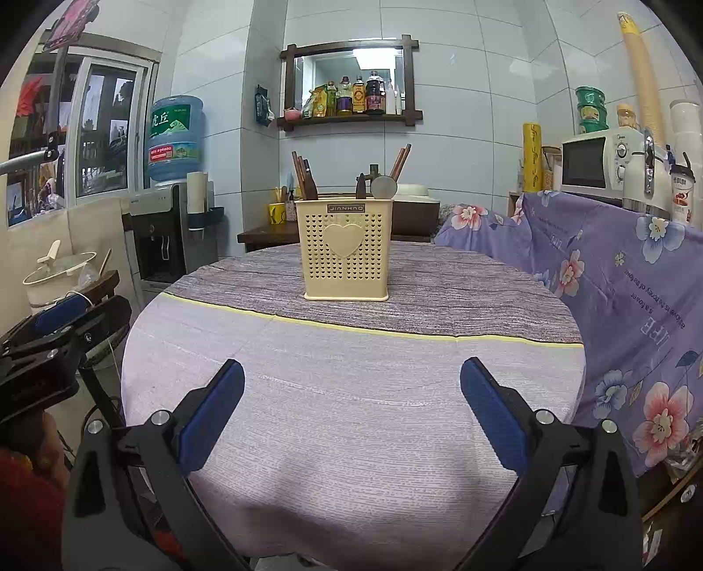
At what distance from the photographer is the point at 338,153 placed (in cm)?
133.0

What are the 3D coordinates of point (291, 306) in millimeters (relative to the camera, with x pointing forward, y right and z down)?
(405, -93, 34)

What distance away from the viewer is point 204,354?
0.904ft

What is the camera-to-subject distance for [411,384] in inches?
9.33

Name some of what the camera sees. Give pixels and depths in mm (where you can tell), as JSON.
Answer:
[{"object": "purple flowered cloth", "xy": [615, 281]}, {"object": "spoon", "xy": [383, 187], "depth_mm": 348}]

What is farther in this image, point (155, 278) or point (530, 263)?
point (155, 278)

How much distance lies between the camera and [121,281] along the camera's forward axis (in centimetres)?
88.5

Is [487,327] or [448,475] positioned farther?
[487,327]

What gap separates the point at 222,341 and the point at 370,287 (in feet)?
0.746

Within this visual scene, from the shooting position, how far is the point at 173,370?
24.1 cm

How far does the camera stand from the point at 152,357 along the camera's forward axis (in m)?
0.255

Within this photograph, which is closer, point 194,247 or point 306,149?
point 194,247

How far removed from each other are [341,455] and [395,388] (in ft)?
0.287

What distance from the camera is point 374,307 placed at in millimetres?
397

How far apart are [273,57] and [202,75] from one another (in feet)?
1.396

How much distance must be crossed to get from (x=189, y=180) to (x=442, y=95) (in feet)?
4.225

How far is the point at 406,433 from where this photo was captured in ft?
0.592

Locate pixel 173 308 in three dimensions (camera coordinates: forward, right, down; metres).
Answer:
(0.387, -0.305, 0.042)
